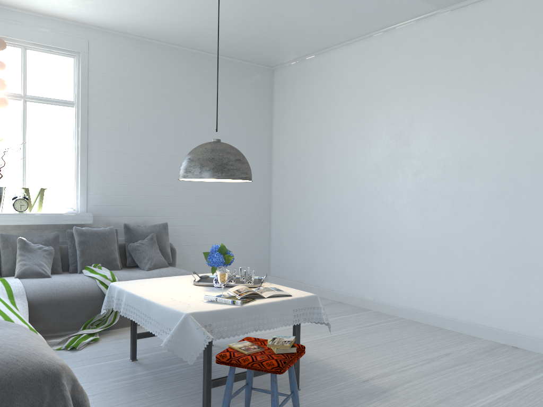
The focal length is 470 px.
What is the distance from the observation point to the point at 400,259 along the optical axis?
5.91 meters

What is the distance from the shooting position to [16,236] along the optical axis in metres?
5.41

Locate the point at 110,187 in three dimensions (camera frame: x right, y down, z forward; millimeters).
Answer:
(-2201, -337, 6409)

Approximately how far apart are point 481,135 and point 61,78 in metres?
5.14

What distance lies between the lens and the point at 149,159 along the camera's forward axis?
6735 mm

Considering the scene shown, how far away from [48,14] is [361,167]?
443cm

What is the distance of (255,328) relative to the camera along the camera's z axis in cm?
325

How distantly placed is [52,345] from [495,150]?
16.0ft

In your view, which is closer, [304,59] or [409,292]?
[409,292]

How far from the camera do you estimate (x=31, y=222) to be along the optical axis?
5567 mm

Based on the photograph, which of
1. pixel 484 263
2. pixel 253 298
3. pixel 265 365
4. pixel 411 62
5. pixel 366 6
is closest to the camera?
pixel 265 365

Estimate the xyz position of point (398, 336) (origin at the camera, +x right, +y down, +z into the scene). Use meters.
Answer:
(1.36, 1.34, 5.05)

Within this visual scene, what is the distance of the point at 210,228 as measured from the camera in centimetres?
737

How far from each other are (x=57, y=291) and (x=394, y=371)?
11.1ft

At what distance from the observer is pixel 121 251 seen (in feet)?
20.1

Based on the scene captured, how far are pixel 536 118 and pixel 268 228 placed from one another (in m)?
4.52

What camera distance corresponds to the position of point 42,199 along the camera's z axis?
5813mm

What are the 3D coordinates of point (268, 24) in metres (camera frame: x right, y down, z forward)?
(-0.04, -2.40, 6.01)

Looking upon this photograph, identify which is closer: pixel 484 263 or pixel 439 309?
pixel 484 263

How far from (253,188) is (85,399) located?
17.4ft

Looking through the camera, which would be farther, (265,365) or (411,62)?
(411,62)

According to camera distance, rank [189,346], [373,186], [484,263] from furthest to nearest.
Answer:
[373,186] > [484,263] > [189,346]

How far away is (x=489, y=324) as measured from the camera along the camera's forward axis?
500cm
